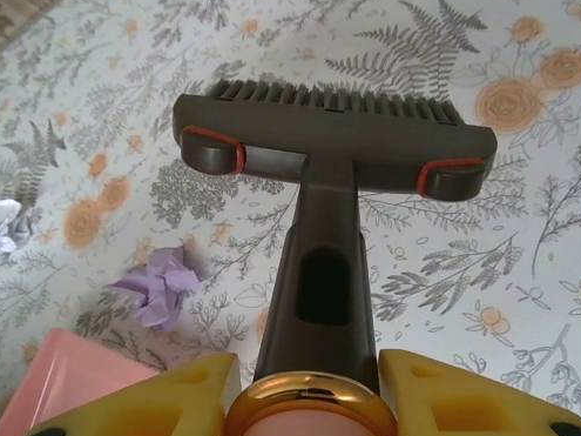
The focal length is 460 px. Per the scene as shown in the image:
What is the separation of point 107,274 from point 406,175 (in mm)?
305

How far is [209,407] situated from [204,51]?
1.282 ft

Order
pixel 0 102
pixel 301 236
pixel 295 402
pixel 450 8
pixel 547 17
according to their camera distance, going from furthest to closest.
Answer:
pixel 0 102 → pixel 450 8 → pixel 547 17 → pixel 301 236 → pixel 295 402

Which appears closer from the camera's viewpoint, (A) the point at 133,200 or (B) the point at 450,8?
(B) the point at 450,8

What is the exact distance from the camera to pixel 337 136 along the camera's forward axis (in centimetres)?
18.2

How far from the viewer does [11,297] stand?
1.420 ft

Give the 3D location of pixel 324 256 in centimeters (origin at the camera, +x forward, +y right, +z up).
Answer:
(11.3, 0.8, -0.9)

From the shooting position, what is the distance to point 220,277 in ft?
1.16

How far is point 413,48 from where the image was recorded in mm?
334

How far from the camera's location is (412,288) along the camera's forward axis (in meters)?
0.30

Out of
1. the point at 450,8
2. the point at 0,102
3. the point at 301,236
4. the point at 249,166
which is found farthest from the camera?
the point at 0,102

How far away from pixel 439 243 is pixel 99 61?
0.38 m

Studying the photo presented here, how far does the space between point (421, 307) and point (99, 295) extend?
0.27 meters

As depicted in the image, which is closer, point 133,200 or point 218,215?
point 218,215

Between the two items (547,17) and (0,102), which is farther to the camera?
(0,102)

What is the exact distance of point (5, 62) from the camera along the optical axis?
20.63 inches

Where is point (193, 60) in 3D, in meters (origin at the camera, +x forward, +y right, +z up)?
(0.414, -0.089, 0.144)

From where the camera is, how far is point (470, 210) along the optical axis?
0.963 ft

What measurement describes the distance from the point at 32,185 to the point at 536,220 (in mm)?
448

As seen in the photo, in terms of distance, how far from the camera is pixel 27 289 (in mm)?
427

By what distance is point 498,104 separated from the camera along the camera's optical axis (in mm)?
301

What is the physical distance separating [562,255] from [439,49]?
0.16 meters

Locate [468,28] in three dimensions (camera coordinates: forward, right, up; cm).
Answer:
(32.0, 12.8, 13.6)
